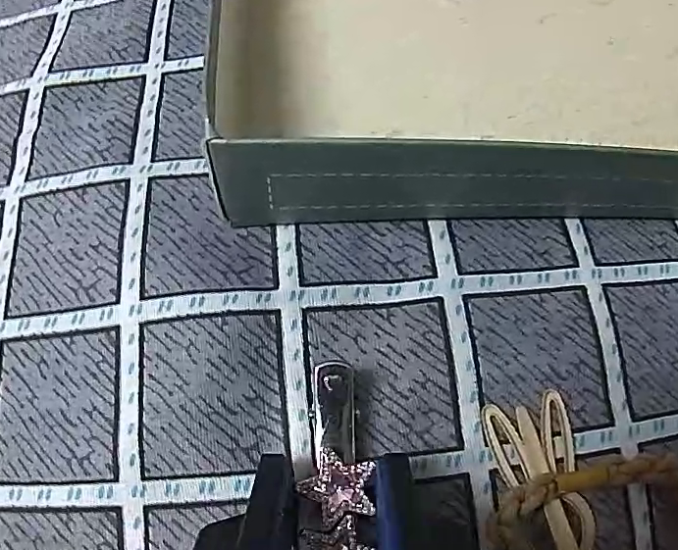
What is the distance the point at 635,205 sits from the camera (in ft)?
0.498

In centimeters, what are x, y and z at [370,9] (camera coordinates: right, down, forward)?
(1.0, -8.9, 18.8)

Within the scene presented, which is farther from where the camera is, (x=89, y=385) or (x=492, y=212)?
(x=492, y=212)

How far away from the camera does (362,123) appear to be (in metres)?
0.166

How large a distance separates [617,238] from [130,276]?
131mm

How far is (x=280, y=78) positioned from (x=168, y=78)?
3.6 cm

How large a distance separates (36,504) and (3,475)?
1.1 centimetres

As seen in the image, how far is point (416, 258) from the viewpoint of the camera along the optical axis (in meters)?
0.151

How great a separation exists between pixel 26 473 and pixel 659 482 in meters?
0.151

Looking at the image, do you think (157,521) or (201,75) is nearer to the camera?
(157,521)

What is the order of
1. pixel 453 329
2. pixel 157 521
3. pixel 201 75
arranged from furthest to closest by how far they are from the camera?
1. pixel 201 75
2. pixel 453 329
3. pixel 157 521

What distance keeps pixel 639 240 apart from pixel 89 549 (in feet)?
0.534

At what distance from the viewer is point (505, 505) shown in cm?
12.3

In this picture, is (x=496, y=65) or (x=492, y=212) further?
(x=496, y=65)

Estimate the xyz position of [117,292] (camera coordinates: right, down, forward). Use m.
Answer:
(-0.054, 0.004, 0.142)

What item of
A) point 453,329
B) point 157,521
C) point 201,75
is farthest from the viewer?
point 201,75

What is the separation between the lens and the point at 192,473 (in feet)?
0.408

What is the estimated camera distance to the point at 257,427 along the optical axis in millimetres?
130

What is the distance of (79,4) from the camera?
195 millimetres

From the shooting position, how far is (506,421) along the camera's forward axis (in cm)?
13.3

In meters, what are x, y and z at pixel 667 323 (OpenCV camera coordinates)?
(0.088, 0.012, 0.146)

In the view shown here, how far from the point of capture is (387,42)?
18.1cm

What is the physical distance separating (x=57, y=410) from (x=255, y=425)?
48 mm
